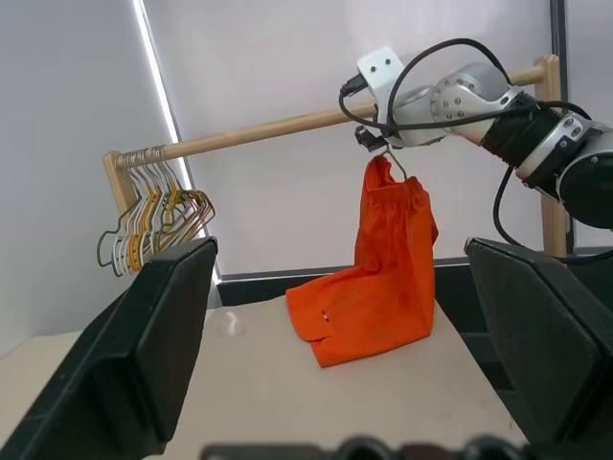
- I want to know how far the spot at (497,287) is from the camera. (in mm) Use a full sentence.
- The distance from the camera to the spot at (497,287) is 90 millimeters.
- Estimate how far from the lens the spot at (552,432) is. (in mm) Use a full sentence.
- From where the picture was taken, the spot at (552,432) is about 70 millimeters away.
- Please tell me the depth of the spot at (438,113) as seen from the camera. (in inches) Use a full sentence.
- Along the camera's viewing axis, the spot at (438,113) is 14.2 inches out.
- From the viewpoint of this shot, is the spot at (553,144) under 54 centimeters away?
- yes
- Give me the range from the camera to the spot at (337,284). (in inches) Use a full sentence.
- From where the picture was taken, the spot at (337,284) is about 27.1 inches away.
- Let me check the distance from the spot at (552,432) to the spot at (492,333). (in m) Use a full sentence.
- Going straight from the spot at (552,432) to the spot at (492,333) covers 0.026 meters.
